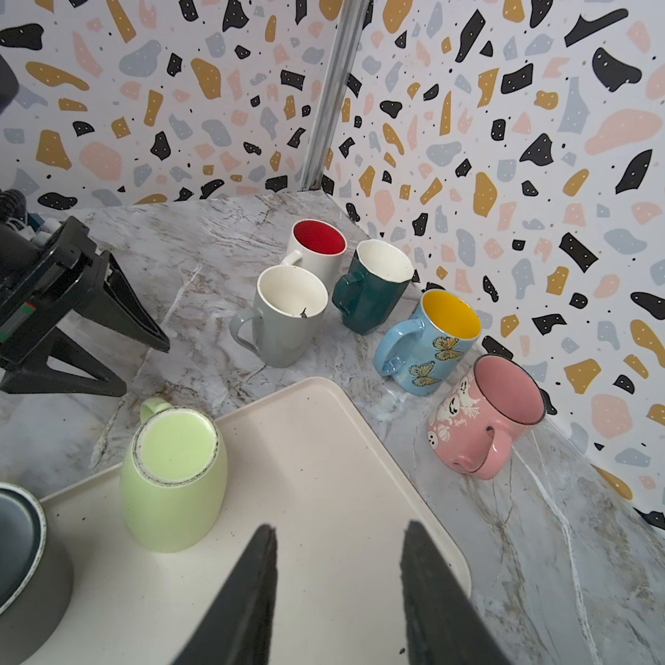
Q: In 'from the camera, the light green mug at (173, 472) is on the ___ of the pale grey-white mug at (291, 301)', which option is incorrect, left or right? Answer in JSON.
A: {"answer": "right"}
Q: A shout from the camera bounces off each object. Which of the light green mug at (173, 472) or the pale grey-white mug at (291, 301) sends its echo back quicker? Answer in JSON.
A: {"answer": "the light green mug"}
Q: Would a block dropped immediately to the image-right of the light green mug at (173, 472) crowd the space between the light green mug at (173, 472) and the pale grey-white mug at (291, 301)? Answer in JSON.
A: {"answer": "yes"}
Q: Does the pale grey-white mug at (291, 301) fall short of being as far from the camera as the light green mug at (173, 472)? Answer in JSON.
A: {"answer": "no"}
